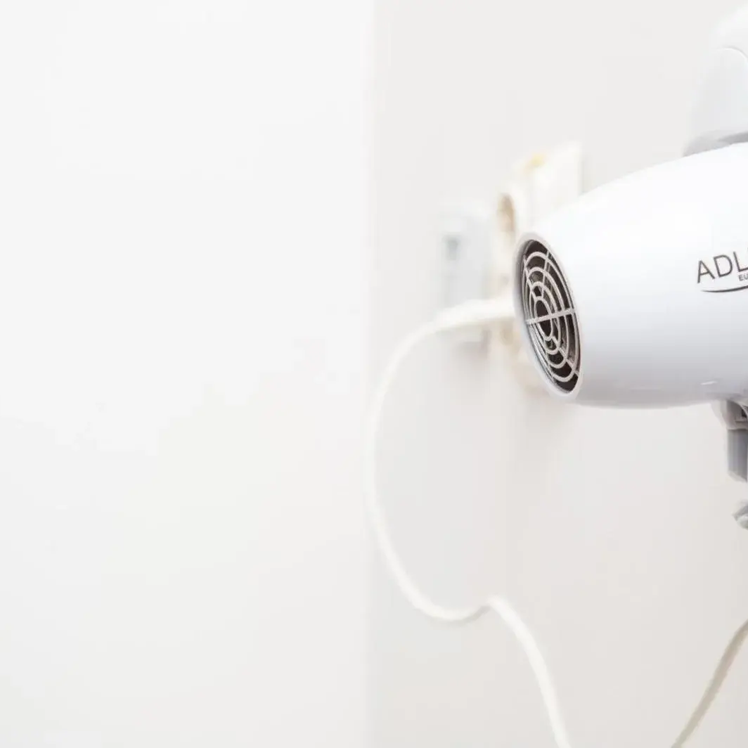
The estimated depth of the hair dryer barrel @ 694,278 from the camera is 56.9 cm.
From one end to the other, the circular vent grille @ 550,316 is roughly 6.2 cm.
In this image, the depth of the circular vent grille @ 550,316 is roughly 60.1 cm.
